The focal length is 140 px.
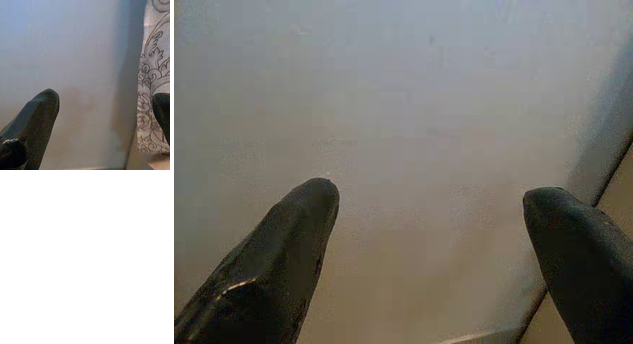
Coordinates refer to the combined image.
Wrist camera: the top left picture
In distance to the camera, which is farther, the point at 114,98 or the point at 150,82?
the point at 114,98

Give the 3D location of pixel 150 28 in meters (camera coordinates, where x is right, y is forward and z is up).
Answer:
(0.122, 0.260, 0.106)

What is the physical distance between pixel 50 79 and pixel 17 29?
15.6 cm

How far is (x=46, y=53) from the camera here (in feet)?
1.30

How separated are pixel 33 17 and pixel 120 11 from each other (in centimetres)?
20.5

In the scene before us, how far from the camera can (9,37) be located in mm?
371

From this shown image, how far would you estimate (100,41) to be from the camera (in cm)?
37.5

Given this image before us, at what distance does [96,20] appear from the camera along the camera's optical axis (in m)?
0.35

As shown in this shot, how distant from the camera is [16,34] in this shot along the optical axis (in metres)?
0.37

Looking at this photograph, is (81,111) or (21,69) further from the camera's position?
(81,111)

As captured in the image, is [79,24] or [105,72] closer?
[79,24]

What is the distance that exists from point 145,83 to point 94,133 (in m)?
0.36

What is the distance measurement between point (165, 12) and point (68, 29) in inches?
8.52

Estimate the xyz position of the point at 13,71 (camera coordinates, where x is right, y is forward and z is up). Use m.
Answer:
(-0.200, 0.425, 0.039)

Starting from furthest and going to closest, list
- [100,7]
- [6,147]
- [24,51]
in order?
[24,51] → [100,7] → [6,147]

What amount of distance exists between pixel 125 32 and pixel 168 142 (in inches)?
12.81

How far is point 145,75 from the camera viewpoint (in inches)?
10.92

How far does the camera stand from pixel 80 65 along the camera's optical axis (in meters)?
0.41

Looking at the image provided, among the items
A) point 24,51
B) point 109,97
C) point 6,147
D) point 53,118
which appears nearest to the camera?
point 6,147

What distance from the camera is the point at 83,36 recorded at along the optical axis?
1.211 feet

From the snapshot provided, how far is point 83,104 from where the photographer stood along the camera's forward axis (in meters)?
0.49

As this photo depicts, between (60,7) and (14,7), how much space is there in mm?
101

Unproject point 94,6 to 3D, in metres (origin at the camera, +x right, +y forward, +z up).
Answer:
(0.022, 0.328, 0.180)
